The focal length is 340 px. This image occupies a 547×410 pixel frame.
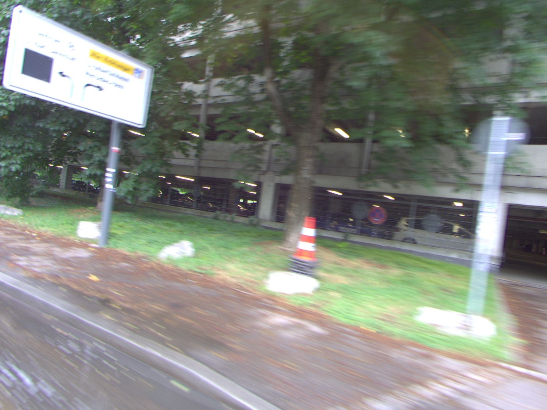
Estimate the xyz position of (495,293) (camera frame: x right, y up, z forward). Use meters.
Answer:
(4.48, -1.71, 6.58)

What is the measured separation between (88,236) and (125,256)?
188cm

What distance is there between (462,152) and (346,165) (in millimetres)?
4360

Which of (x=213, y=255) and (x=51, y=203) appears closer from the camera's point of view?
(x=213, y=255)

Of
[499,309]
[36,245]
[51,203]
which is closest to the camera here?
[499,309]

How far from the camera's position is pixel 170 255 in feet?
22.7

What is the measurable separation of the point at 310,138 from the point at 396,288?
13.1ft

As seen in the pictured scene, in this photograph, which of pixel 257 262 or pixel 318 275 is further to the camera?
pixel 257 262

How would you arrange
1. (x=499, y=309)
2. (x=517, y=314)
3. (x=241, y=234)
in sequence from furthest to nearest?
1. (x=241, y=234)
2. (x=517, y=314)
3. (x=499, y=309)

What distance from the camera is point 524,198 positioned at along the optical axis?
9343 millimetres

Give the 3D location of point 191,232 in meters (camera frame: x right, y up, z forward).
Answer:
(-2.56, -0.83, 10.65)

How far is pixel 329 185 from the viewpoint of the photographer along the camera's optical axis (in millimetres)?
12537

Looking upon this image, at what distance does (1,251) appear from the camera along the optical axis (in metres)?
6.18

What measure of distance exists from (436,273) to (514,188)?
3.74m

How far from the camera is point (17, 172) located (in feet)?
40.4

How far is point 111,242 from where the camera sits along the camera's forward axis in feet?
25.3

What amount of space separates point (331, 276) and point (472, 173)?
21.0ft

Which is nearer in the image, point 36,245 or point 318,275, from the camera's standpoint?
point 318,275

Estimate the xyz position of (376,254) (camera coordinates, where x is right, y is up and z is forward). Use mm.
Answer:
(2991, -1375, 9596)

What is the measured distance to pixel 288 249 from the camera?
26.6 ft

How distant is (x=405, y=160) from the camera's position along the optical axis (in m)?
11.1

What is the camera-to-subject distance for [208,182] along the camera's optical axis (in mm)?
24181

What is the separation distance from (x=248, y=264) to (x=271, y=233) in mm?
4986
